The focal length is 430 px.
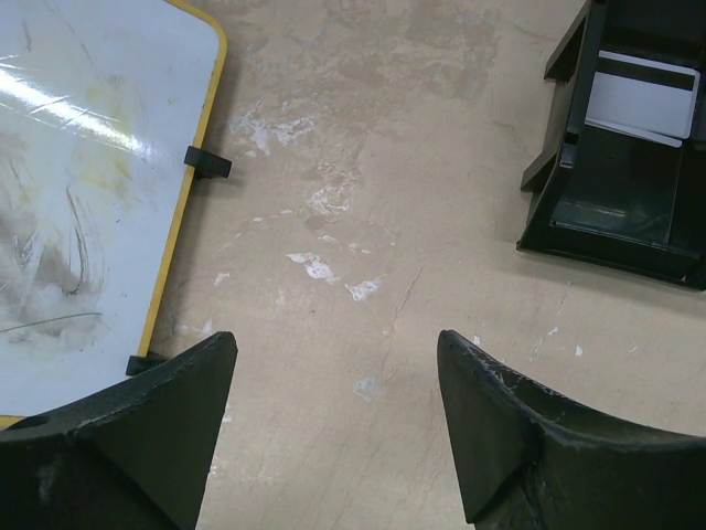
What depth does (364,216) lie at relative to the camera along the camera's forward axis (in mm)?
320

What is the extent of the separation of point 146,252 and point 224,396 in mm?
191

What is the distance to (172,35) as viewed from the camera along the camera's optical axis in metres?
0.30

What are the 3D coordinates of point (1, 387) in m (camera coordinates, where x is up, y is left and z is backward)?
(-0.069, 0.210, -0.249)

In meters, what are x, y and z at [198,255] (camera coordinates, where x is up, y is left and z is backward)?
(0.010, 0.121, -0.324)

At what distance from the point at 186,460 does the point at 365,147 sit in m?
0.27

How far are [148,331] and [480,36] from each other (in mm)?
331

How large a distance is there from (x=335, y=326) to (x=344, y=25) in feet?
0.78

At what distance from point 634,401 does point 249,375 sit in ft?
0.88

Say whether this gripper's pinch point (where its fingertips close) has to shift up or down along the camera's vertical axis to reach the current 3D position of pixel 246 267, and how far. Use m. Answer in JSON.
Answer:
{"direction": "up", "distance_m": 0.026}

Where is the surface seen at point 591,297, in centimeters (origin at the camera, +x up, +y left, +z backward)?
(-2.0, -16.6, -30.2)

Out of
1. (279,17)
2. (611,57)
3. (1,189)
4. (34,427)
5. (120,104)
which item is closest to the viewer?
(34,427)

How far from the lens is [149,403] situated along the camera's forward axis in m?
0.09

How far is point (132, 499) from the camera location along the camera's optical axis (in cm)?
7.9

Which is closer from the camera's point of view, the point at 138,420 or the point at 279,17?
the point at 138,420

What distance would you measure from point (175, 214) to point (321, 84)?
0.15 metres

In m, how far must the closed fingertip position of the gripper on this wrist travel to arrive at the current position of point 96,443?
0.09

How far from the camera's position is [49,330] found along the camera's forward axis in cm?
26.1

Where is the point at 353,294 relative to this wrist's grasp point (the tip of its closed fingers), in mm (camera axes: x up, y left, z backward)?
(6, -5, -165)

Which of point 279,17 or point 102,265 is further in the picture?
point 279,17

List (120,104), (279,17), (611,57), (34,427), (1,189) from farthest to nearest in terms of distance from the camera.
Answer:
1. (279,17)
2. (611,57)
3. (120,104)
4. (1,189)
5. (34,427)

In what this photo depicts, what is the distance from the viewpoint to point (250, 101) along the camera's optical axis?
33.8 centimetres

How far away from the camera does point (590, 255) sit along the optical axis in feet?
0.90

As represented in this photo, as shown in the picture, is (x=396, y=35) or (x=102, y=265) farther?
(x=396, y=35)

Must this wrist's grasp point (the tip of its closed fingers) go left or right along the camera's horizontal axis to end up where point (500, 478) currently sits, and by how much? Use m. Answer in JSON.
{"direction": "right", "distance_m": 0.037}

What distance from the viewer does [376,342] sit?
30.7 cm

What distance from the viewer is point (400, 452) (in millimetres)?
296
